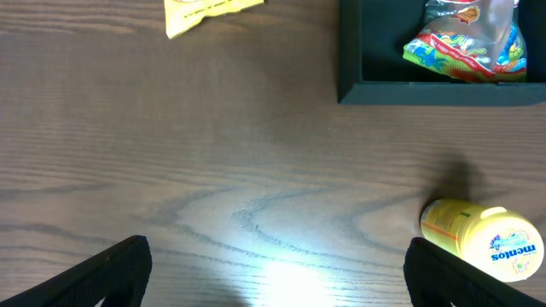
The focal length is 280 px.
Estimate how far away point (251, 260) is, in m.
0.308
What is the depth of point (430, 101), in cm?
28.8
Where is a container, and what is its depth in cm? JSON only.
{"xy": [484, 234], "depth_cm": 20.9}
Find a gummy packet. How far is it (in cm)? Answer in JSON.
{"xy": [467, 46], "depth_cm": 25.8}
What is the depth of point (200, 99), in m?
0.318
